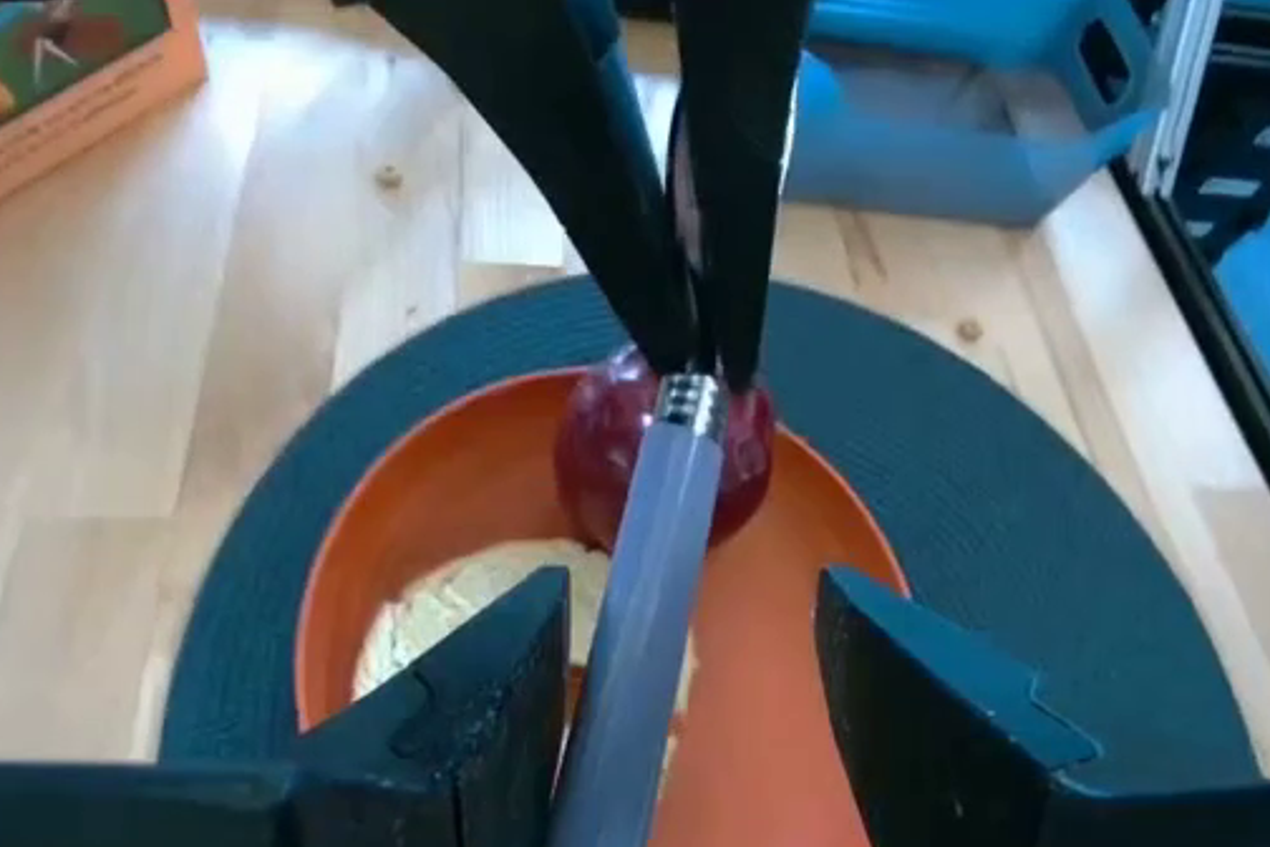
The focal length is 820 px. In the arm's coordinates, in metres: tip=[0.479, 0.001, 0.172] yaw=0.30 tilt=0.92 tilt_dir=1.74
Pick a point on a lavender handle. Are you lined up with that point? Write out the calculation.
Lavender handle: pixel (603, 802)
Spot straight below the gripper: (690, 596)
Gap right in the image ≈ -0.012 m
Gap up in the image ≈ -0.026 m
Image right, in the arm's axes = (cos(yaw), sin(yaw)) = (cos(0.30), sin(0.30)) = (0.955, 0.296)
Image up, in the arm's axes = (-sin(yaw), cos(yaw)) = (-0.296, 0.955)
Move = gap right · image right + gap up · image up = -0.012 · (0.955, 0.296) + (-0.026) · (-0.296, 0.955) = (-0.004, -0.028) m
Goal = tip + move = (0.479, 0.001) + (-0.004, -0.028) = (0.475, -0.027) m
Length of the move = √((-0.004)² + (-0.028)²) = 0.028 m
Lined up (within 0.02 m)? 0.028 ≥ 0.02, so no
